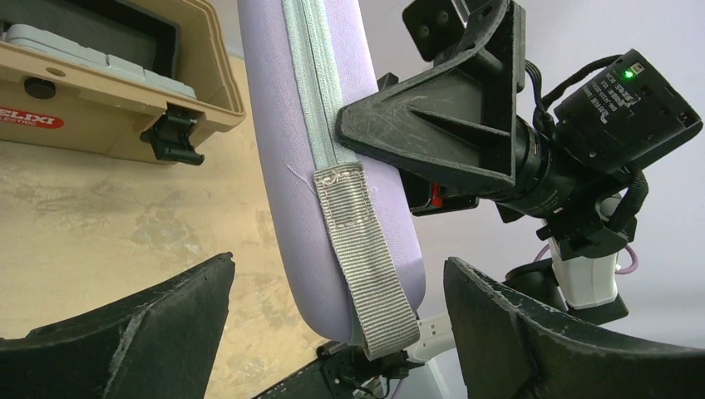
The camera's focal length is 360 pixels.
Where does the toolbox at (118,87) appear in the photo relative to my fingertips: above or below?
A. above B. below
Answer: A
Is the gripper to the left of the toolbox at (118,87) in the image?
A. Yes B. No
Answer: B
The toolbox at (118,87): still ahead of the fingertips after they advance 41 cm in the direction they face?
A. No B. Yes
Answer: A
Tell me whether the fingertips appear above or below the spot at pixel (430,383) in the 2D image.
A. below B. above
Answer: B
